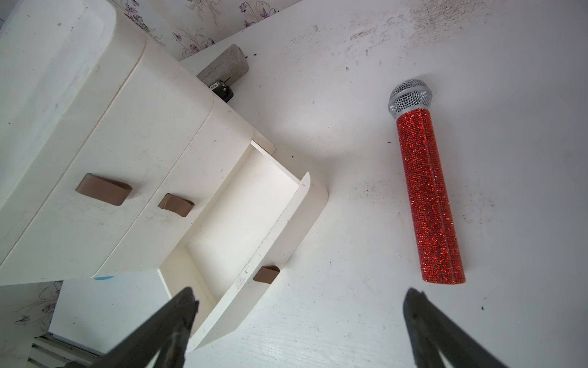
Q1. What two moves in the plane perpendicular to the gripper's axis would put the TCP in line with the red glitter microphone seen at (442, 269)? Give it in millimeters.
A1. Shift 147 millimeters right and 79 millimeters down.

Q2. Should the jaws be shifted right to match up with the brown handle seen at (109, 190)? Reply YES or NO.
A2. NO

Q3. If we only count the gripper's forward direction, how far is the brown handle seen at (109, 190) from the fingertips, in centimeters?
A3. 11.5 centimeters more.

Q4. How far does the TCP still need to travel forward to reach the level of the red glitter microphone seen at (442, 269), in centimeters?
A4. Looks like 9.0 centimeters.

